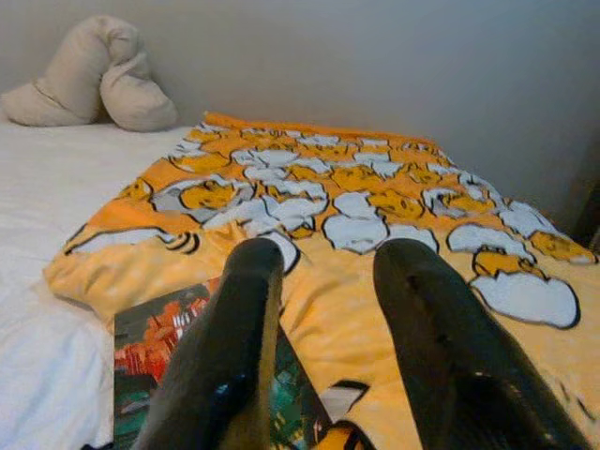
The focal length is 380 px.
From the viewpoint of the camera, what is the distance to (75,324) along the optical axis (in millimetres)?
372

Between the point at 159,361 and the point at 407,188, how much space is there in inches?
24.80

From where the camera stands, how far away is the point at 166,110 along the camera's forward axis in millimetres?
1106

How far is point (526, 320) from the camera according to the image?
0.42 m

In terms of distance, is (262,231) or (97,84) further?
(97,84)

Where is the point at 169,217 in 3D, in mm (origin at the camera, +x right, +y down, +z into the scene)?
(-204, -6, 588)

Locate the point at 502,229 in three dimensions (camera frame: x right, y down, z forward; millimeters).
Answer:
(343, 13, 642)

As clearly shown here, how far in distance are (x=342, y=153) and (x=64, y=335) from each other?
31.62 inches

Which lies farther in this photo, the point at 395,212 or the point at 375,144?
the point at 375,144

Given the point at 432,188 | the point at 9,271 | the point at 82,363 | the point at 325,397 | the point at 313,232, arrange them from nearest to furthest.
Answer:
the point at 325,397 < the point at 82,363 < the point at 9,271 < the point at 313,232 < the point at 432,188

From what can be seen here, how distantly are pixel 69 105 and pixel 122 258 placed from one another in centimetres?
88.2

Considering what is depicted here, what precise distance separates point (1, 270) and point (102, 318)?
0.18m

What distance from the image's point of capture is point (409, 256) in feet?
0.30

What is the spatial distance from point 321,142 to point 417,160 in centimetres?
28.0

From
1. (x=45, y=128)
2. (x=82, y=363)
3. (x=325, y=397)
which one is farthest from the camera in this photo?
(x=45, y=128)

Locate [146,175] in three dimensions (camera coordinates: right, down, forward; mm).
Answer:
(-300, -89, 738)

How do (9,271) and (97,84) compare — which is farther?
(97,84)

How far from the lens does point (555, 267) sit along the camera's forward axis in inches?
21.30

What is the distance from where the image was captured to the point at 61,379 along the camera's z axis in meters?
0.32

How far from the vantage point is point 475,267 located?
1.704 feet

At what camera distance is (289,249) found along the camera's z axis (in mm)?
419

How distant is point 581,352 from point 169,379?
0.45 meters

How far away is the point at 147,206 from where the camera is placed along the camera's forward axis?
614 mm
